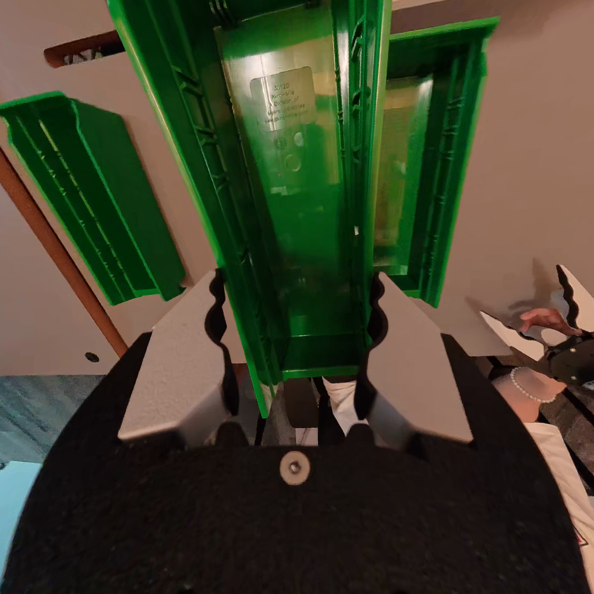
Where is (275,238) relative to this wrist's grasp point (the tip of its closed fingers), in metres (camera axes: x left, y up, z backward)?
(0.018, 0.034, -0.054)

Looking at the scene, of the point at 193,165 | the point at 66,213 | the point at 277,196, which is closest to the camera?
the point at 193,165

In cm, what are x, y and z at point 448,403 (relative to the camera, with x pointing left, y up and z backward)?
(-4.0, -2.8, -6.6)

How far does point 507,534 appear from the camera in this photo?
0.146ft

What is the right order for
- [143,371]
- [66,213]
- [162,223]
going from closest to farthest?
[143,371]
[66,213]
[162,223]

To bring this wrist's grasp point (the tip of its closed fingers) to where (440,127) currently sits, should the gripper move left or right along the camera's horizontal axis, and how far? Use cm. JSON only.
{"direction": "right", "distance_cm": 16.5}

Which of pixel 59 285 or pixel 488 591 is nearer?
pixel 488 591

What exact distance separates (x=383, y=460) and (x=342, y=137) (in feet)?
0.601

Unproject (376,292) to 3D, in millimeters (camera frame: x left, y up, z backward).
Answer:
(-39, 2, -123)

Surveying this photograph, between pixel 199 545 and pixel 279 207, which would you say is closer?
pixel 199 545

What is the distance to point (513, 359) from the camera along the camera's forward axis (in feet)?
3.399

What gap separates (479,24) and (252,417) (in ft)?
7.115

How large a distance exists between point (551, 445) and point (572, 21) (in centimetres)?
70.3

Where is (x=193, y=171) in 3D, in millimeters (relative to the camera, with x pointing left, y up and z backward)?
(49, 59, -118)

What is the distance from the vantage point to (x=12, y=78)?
1.178 ft

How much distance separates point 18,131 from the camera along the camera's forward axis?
12.42 inches

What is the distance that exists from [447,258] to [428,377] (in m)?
0.279

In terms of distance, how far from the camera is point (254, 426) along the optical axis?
198.7cm

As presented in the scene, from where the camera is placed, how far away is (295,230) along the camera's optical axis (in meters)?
0.202

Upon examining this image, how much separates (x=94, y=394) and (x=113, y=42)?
50.2 cm

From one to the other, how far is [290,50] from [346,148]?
0.210 ft

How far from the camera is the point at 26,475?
280.6 cm

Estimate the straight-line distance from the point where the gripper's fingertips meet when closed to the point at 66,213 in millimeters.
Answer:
412

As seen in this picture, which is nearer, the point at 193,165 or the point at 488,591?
the point at 488,591

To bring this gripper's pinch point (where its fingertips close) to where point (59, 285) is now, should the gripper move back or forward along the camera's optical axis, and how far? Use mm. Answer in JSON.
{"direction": "forward", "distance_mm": 366}

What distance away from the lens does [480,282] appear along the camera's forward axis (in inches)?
17.89

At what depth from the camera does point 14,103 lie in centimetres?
28.6
